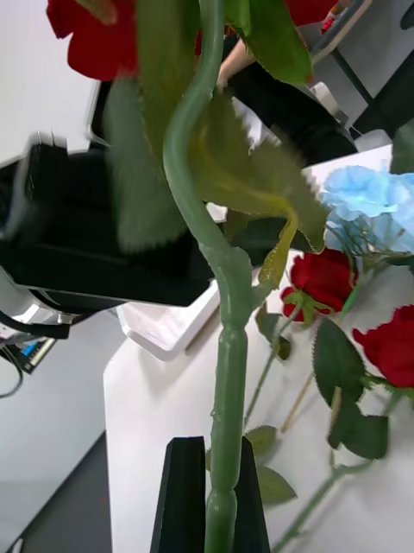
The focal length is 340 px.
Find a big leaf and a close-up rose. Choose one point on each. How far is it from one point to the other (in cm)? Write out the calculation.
Big leaf: pixel (334, 359), depth ≈ 26.3 cm
Close-up rose: pixel (331, 279), depth ≈ 37.4 cm
Offset in the image plane ≈ 7.4 cm
Depth offset = 37.4 − 26.3 = 11.1 cm
Total distance = √(offset in the image plane² + depth offset²) = √(7.4² + 11.1²) = 13.3 cm
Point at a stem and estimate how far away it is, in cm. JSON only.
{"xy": [297, 308], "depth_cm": 40.1}
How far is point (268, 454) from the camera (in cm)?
34.1
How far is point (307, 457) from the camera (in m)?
0.305
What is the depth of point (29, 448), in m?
2.315
